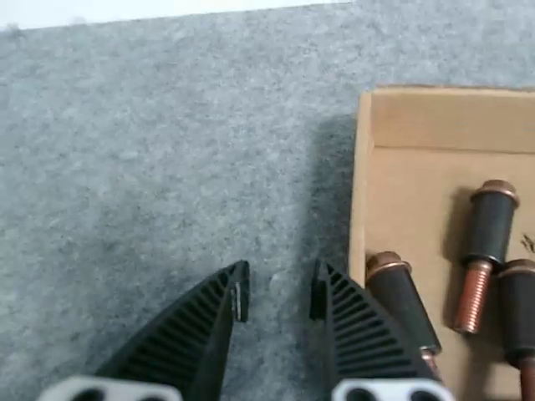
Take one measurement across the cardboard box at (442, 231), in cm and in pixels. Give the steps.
Real size ≈ 12.6 cm
Endpoints: (439, 367), (446, 88)
Size in pixels = √((446 - 439)² + (367 - 88)²) = 279 px
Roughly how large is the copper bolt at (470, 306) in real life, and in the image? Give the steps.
Real size ≈ 3.2 cm
Endpoints: (465, 332), (481, 261)
Size in pixels = √((481 - 465)² + (332 - 261)²) = 73 px
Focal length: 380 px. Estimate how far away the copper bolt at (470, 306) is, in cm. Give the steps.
Distance from the camera = focal length × real size / size in pixels = 380 × 3.2 / 73 = 16.7 cm
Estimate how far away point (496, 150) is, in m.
0.204
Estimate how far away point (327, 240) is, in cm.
18.9
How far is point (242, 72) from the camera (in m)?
0.273
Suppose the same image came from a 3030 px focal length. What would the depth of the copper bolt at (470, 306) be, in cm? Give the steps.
Distance from the camera = focal length × real size / size in pixels = 3030 × 3.2 / 73 = 132.8 cm
